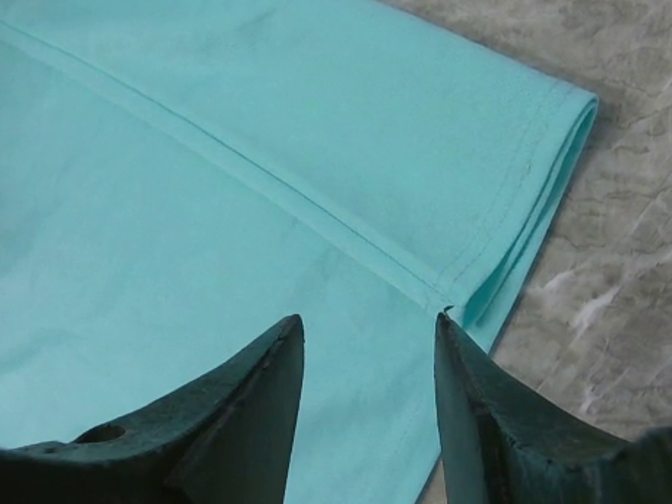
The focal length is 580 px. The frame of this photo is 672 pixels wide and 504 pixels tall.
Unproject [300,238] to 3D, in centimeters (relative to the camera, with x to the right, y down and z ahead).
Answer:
(-1.5, -0.6, 26.0)

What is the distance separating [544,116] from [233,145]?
5.61 inches

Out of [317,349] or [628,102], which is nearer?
[628,102]

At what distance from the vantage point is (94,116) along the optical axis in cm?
32.2

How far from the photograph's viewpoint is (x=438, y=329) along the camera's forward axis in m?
0.138

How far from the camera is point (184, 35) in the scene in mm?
283

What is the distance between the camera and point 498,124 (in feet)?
0.684

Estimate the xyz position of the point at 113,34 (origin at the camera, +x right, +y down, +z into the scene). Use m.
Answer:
(-0.115, -0.113, 0.309)

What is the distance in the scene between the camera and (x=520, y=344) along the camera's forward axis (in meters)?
0.213

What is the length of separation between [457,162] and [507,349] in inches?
2.93

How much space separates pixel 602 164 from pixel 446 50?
72 millimetres

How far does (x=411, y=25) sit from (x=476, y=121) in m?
0.047

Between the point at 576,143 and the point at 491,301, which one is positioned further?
the point at 491,301

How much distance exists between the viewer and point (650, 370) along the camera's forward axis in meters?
0.190

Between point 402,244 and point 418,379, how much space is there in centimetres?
5.6

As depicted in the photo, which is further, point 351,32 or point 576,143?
point 351,32

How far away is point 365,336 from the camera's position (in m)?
0.246

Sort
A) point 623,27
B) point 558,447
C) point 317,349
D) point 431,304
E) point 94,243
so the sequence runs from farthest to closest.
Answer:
point 94,243 → point 317,349 → point 431,304 → point 623,27 → point 558,447

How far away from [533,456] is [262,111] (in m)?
0.227

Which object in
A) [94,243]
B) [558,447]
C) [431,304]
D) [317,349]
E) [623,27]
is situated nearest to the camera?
[558,447]

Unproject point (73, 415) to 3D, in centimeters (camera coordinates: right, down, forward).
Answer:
(-15.4, 9.7, 35.1)

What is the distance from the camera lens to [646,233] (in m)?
0.189

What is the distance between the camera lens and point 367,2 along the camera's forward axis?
23.2 centimetres
